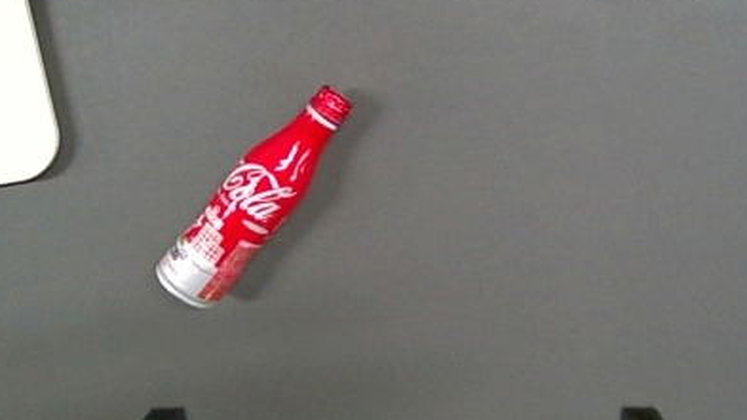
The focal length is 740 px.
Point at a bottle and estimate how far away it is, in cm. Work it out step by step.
Position in the image: (267, 187)
Edge pixels: (177, 296), (341, 93)
Size in the image = √((341 − 177)² + (296 − 93)²) = 261 px
Real size ≈ 18.7 cm
Depth = focal length × real size ÷ size in the image = 740 × 18.7 ÷ 261 = 53.0 cm
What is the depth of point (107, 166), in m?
0.563
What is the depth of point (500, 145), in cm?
56.5
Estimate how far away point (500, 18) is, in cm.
55.5
